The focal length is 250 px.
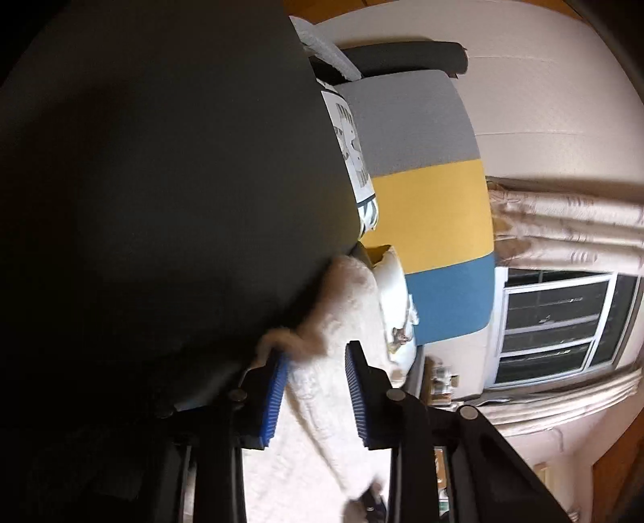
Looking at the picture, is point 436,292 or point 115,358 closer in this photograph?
point 115,358

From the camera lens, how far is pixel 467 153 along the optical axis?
684 millimetres

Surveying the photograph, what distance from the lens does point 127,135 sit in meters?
0.064

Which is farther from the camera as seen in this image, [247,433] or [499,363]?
[499,363]

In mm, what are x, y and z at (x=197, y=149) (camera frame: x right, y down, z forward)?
(-58, -64, 98)

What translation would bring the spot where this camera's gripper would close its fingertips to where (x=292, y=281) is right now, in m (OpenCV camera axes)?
(-0.016, -0.035, 0.033)

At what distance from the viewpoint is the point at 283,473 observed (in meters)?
0.113

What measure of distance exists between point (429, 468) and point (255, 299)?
11.1 cm

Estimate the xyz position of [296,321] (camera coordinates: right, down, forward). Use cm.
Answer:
(-1.4, 2.7, 16.2)

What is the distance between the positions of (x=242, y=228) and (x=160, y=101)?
82mm

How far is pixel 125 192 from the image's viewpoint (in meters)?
0.067

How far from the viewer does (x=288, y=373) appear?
0.388 ft

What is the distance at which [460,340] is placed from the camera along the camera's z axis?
1252 millimetres

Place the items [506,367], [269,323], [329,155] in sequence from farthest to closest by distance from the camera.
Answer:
[506,367] → [329,155] → [269,323]

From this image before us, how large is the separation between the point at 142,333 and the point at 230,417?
44 millimetres

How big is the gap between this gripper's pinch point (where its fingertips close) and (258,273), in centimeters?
5.0

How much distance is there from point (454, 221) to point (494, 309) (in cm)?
76.5

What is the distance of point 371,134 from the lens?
0.723 m

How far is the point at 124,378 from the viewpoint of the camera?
0.201 feet

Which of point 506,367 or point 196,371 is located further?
point 506,367

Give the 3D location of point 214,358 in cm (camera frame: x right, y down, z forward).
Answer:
(-4.5, 3.4, 10.0)

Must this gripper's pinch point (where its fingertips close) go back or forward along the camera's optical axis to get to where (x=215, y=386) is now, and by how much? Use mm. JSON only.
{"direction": "back", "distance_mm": 34}

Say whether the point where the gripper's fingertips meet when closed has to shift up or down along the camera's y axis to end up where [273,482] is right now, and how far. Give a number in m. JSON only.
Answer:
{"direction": "down", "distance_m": 0.079}

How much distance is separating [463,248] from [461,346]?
29.47 inches

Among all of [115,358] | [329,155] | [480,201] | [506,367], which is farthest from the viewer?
[506,367]

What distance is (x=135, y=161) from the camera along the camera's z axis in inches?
2.73
